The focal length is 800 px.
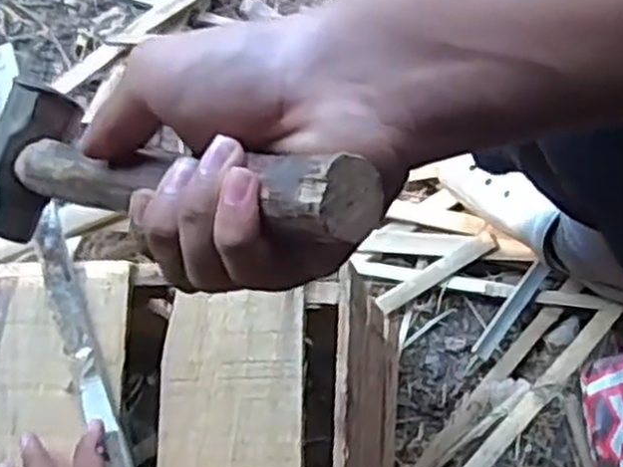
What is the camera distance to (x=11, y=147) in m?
0.413

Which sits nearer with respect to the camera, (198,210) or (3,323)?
(198,210)

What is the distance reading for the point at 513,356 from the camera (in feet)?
2.701

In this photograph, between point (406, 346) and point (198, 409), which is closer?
point (198, 409)

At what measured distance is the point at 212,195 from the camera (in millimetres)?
256

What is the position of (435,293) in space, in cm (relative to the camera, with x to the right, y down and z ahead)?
(13.5, 6.5, 85.4)

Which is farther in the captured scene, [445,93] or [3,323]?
[3,323]

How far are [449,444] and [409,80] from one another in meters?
0.628

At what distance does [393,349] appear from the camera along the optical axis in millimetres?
776

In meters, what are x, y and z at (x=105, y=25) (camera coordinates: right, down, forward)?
(-0.243, -0.248, 0.987)

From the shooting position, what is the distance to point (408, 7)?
10.20 inches

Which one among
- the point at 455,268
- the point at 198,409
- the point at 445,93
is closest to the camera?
the point at 445,93

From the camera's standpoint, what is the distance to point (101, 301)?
1.793ft

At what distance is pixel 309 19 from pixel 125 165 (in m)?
0.110

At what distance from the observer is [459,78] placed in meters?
0.255

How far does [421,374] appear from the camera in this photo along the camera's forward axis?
2.758 ft

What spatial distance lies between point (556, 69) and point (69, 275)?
377mm

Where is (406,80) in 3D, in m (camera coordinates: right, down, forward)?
(0.030, -0.049, 0.252)

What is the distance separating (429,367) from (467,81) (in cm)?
62.1

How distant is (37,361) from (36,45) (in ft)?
1.926

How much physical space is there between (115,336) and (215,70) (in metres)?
0.321

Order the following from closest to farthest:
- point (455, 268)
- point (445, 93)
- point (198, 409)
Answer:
1. point (445, 93)
2. point (198, 409)
3. point (455, 268)

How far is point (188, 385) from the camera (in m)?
0.519
